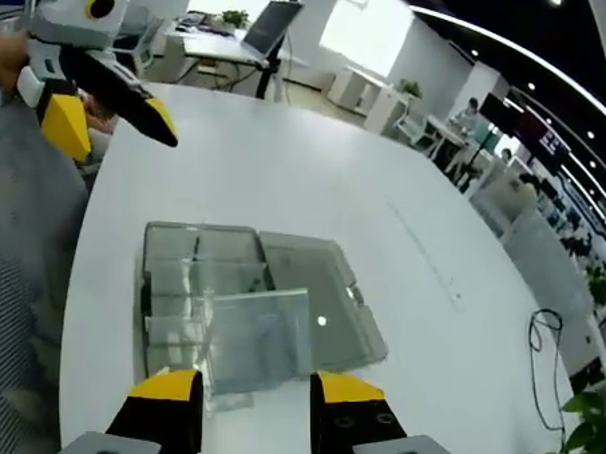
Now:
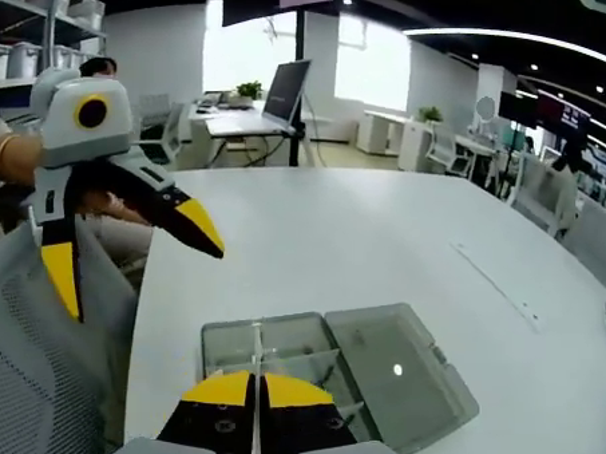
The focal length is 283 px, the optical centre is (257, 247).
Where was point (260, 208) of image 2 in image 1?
[217, 129]
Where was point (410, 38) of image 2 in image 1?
[414, 13]
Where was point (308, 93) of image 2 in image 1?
[292, 34]
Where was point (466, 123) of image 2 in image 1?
[445, 110]
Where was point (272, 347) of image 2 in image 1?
[206, 253]
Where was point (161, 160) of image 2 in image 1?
[130, 68]
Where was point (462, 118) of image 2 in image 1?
[442, 103]
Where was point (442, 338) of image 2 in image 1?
[364, 283]
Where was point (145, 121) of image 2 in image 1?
[121, 29]
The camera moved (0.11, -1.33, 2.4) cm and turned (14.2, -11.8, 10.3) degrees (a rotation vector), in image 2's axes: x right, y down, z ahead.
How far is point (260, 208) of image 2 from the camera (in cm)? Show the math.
Same point in image 1: (217, 129)
Lens distortion: too large to triangulate
Depth by eye ≈ 57.9 cm
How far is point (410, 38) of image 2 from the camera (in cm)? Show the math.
Same point in image 1: (414, 13)
Lens distortion: too large to triangulate
Depth by eye ≈ 372.3 cm
